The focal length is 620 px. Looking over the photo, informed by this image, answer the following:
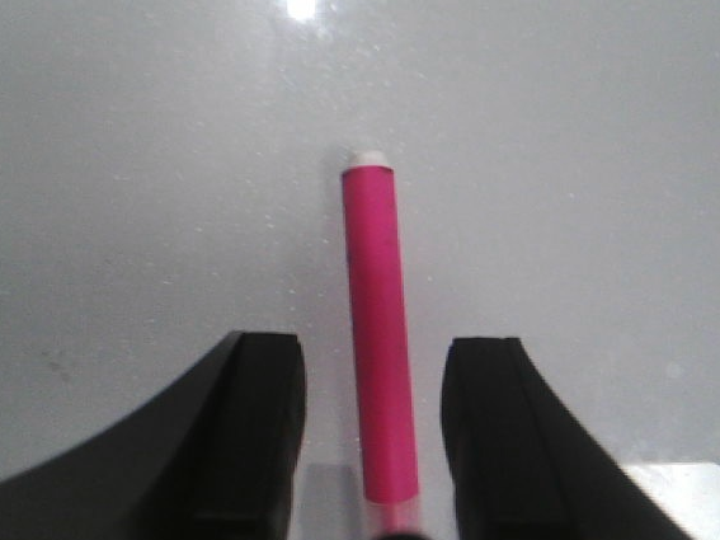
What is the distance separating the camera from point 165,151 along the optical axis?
0.625 feet

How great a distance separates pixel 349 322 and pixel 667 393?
0.095 metres

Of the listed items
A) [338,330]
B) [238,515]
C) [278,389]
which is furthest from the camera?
[338,330]

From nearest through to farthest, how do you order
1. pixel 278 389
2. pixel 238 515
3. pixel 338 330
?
pixel 238 515
pixel 278 389
pixel 338 330

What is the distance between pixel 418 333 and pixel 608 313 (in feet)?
0.186

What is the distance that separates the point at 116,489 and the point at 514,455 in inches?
1.90

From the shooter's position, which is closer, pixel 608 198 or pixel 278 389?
pixel 278 389

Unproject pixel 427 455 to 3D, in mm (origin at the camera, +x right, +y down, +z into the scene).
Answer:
(19, 53, 181)

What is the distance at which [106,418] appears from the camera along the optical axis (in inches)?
7.27

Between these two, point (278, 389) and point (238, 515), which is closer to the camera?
point (238, 515)

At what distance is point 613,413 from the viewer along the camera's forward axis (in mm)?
182

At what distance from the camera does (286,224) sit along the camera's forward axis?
18.8 centimetres

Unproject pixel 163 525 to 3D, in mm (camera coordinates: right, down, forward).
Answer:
(-22, 28, 72)

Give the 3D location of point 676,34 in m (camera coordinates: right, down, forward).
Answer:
(0.099, -0.073, 0.190)

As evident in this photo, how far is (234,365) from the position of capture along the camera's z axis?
0.342 feet

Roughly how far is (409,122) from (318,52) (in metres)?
0.036

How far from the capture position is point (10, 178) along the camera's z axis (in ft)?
0.626

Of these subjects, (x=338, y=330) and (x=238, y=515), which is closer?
(x=238, y=515)

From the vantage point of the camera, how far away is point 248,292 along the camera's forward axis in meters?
0.187

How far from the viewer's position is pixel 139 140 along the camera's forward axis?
0.191 meters

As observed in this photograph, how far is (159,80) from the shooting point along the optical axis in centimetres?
19.2

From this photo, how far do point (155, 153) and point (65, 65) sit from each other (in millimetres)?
40

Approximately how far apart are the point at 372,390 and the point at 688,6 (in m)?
0.154
